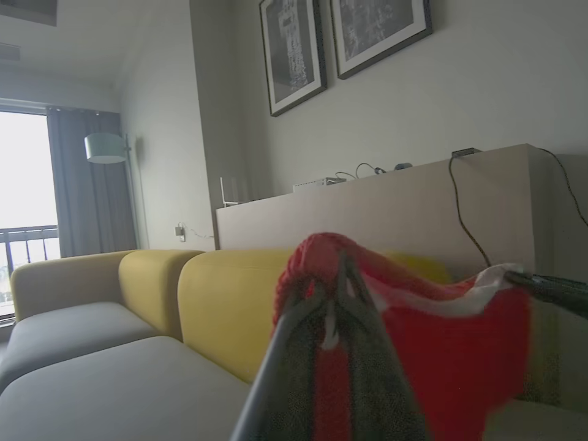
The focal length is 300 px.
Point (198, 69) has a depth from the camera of 71.5 in.
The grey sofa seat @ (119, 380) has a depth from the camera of 35.4 in.
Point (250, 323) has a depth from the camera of 34.7 in.
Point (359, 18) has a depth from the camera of 50.3 in.
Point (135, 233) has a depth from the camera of 134.3 in.
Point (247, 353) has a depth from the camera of 35.2 in.
